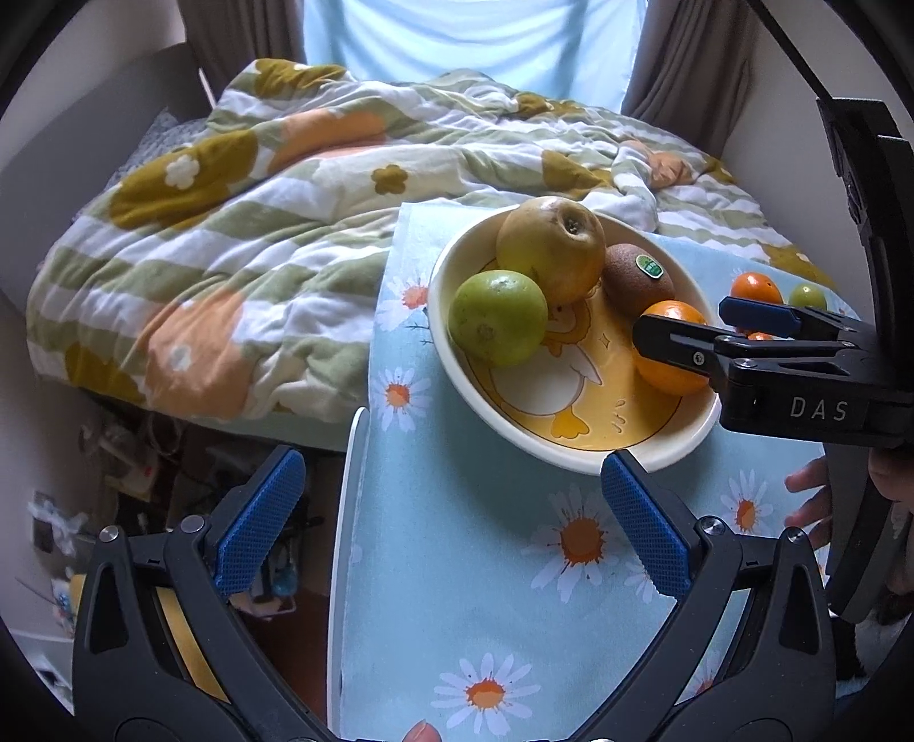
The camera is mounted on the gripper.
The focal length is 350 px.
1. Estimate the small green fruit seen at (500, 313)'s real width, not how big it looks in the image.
Something like 5.1 cm.
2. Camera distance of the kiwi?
Maybe 20.6 cm.
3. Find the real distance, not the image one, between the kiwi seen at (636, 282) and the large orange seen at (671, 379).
The distance is about 7.1 cm.
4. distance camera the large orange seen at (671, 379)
Somewhere near 16.8 cm.
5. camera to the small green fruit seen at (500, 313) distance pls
Roughly 17.0 cm.
